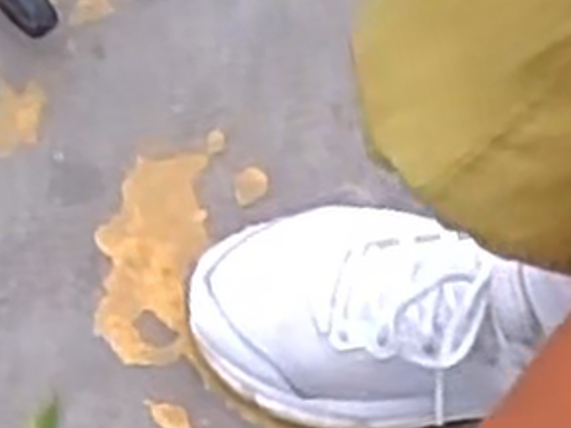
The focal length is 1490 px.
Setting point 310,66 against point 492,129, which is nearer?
point 492,129

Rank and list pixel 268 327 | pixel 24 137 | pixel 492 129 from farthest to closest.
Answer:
pixel 24 137 > pixel 268 327 > pixel 492 129

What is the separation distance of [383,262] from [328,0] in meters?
0.183

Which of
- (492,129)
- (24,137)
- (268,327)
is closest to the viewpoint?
(492,129)

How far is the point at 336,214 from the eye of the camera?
707mm

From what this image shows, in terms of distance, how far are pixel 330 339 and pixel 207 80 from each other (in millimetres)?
177

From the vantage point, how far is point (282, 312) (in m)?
0.678

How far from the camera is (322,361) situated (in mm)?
674

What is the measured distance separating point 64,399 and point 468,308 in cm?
19.9

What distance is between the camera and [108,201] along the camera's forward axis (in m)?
0.743

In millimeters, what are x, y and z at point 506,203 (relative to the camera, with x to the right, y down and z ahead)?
(62, -3, 438)

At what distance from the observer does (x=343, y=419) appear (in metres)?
0.694

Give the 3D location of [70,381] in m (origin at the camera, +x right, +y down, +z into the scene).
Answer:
(-0.102, 0.080, 0.703)

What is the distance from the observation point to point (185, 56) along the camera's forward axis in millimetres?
778

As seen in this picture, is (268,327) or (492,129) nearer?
(492,129)

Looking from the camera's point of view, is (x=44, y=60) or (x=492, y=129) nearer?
(x=492, y=129)

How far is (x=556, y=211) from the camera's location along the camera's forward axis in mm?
439

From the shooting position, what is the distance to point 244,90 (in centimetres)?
77.5

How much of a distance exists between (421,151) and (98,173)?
13.10 inches

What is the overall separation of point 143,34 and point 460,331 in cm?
25.6

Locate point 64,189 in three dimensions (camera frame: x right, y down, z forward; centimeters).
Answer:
(-11.0, -1.3, 74.2)

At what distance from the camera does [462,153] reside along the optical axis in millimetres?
429

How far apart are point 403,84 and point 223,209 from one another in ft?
1.062
